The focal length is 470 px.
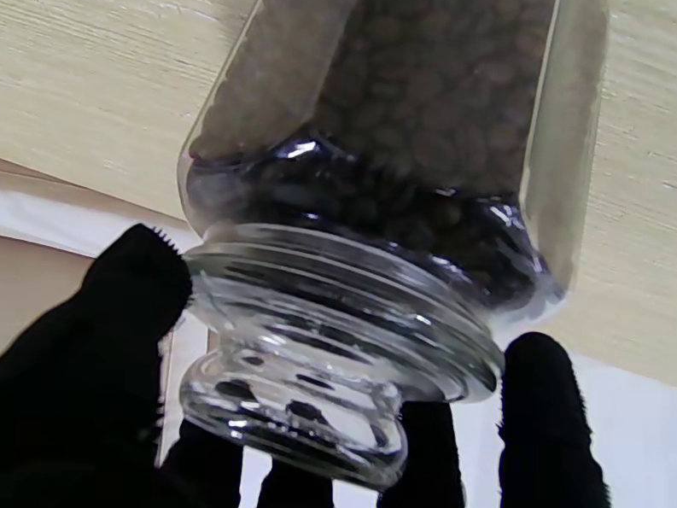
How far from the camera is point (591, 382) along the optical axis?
48.8 centimetres

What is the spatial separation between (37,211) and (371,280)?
19.21 inches

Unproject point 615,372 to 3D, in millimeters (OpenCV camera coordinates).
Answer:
(281, 122, 498)

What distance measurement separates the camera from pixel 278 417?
0.342ft

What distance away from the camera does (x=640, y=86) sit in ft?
0.678

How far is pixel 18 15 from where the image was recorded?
0.272m

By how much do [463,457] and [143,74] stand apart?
405 millimetres

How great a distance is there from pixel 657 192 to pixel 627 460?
1.051 ft

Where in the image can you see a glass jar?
[400, 123]

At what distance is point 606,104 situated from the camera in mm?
218

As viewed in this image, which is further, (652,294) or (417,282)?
(652,294)

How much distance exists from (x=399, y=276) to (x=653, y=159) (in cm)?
20.4

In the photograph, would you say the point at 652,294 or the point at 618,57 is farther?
the point at 652,294

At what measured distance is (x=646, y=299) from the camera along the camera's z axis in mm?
367

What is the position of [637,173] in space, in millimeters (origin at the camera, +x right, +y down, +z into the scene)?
(151, -41, 252)

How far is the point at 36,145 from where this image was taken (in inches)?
17.08

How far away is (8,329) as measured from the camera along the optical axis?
1.342ft

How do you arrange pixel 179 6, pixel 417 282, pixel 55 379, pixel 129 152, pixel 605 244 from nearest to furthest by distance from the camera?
pixel 55 379 < pixel 417 282 < pixel 179 6 < pixel 605 244 < pixel 129 152
